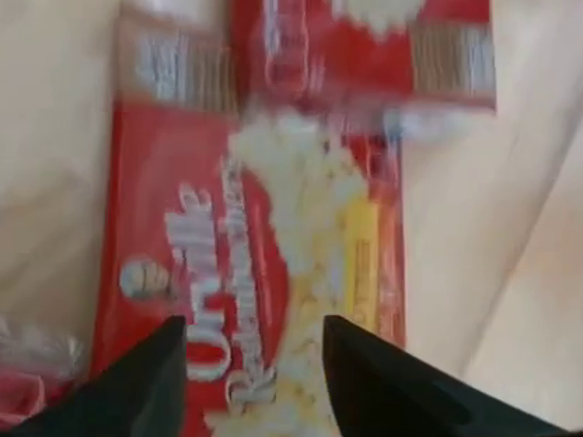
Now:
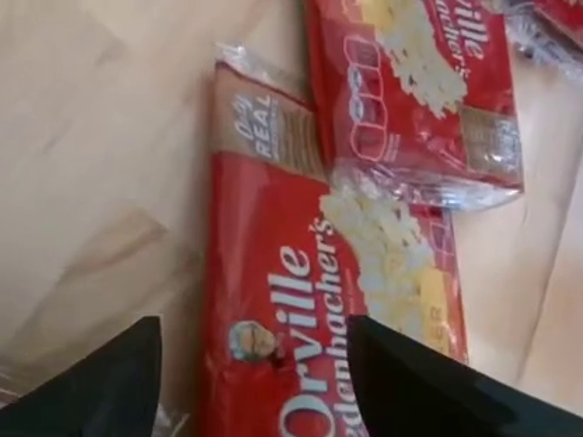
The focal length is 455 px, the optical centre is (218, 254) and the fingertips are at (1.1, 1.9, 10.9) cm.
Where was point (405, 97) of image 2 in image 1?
[336, 19]
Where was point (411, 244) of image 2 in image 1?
[339, 176]
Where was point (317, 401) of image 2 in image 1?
[213, 331]
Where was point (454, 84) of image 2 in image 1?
[404, 3]
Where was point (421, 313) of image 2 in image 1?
[344, 246]
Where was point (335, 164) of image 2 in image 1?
[250, 100]
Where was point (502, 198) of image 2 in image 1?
[469, 120]
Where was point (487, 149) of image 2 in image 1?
[444, 66]
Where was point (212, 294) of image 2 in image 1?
[107, 239]
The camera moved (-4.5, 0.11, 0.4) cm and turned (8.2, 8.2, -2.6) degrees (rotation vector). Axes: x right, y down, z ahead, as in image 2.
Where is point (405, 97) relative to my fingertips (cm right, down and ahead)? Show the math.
In image 1: (336, 19)
Lens distortion: small
Without the rotation = (336, 19) rotated by (-8.2, -8.2, 2.6) degrees = (272, 105)
Disparity in x = 272 - 405 = -133 px
Pixels from centre = 272 - 218 = 54 px
Depth = (focal length × move right - pixels from centre × move ahead) / disparity = (455 × (-4.5) - 54 × 0.4) / (-133) = (-2047.5 - 21.6) / (-133) = -2069.1 / (-133) = 15.6 cm
Right of the camera = (x - centre x) × depth / focal length = (405 - 218) × 15.6 / 455 = 6.4 cm
Down from the camera = (y - centre y) × depth / focal length = (97 - 254) × 15.6 / 455 = -5.4 cm
Offset = (right, down, depth) - fingertips = (6.4, -5.4, 15.6) - (1.1, 1.9, 10.9) = (5.3, -7.3, 4.7) cm
Between the fingers? no
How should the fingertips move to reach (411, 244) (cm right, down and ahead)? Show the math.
In image 1: (339, 176)
Lens distortion: small
Without the rotation = (339, 176) rotated by (-8.2, -8.2, 2.6) degrees = (272, 247)
Disparity in x = 272 - 411 = -139 px
Pixels from centre = 272 - 218 = 54 px
Depth = (focal length × move right - pixels from centre × move ahead) / disparity = (455 × (-4.5) - 54 × 0.4) / (-139) = (-2047.5 - 21.6) / (-139) = -2069.1 / (-139) = 14.9 cm
Right of the camera = (x - centre x) × depth / focal length = (411 - 218) × 14.9 / 455 = 6.3 cm
Down from the camera = (y - centre y) × depth / focal length = (244 - 254) × 14.9 / 455 = -0.3 cm
Offset = (right, down, depth) - fingertips = (6.3, -0.3, 14.9) - (1.1, 1.9, 10.9) = (5.2, -2.2, 4.0) cm
Between the fingers? no
